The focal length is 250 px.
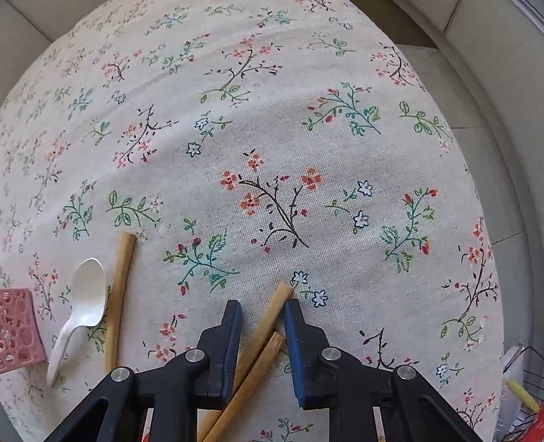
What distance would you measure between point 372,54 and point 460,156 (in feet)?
0.330

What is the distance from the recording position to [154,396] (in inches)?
2.08

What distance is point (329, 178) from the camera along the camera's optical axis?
133mm

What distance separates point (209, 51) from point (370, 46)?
0.130 m

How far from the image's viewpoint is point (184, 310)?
126 mm

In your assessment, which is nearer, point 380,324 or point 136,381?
point 136,381

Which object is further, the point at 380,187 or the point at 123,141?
the point at 123,141

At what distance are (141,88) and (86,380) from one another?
9.41 inches

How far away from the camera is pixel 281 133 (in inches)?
5.51

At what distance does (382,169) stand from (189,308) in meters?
0.135

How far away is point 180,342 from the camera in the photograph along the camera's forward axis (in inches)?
4.83

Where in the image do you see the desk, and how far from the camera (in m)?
(271,113), 0.143 m

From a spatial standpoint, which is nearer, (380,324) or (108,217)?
(380,324)

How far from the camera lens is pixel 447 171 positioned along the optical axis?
0.127 metres

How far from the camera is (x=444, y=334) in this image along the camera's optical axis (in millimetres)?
111

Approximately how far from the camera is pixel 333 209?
130 mm

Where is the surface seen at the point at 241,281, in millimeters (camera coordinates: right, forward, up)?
(-16, 127, -32)

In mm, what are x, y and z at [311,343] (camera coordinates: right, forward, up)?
(15, 86, -46)
